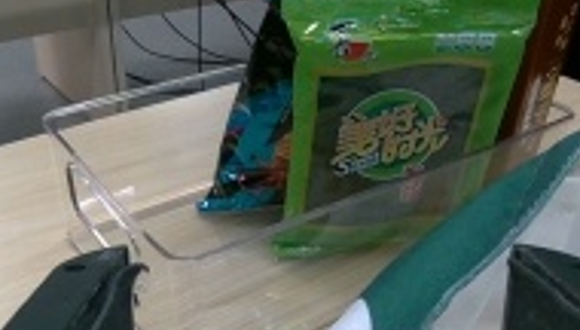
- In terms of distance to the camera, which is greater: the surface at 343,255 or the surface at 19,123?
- The surface at 19,123
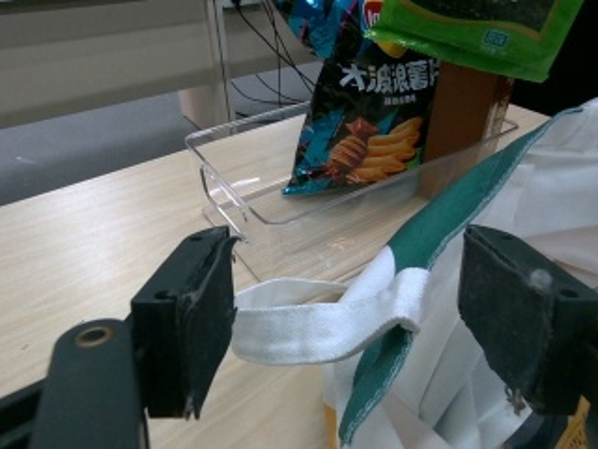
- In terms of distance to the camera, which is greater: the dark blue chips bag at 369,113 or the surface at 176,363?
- The dark blue chips bag at 369,113
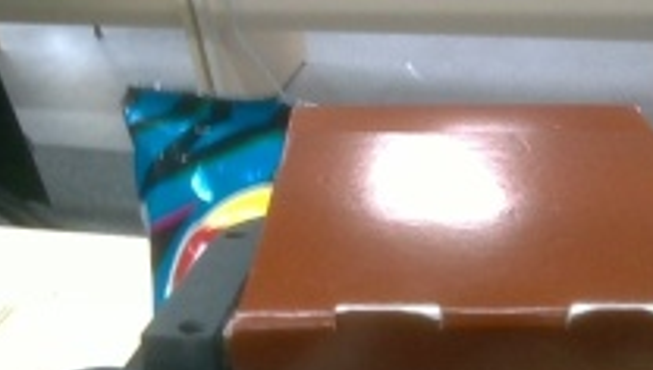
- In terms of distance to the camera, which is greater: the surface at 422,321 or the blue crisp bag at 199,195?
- The blue crisp bag at 199,195
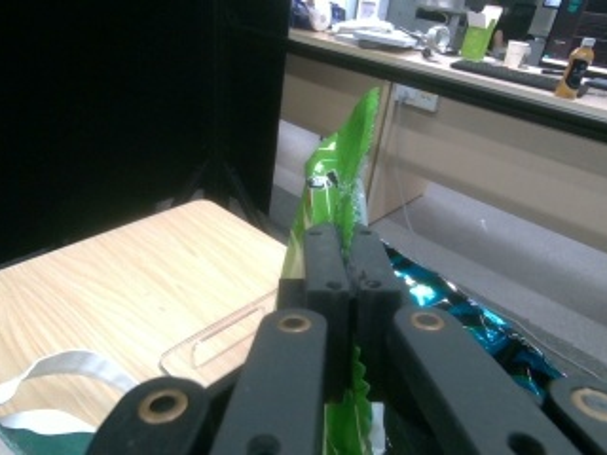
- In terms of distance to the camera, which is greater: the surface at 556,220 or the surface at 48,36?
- The surface at 556,220
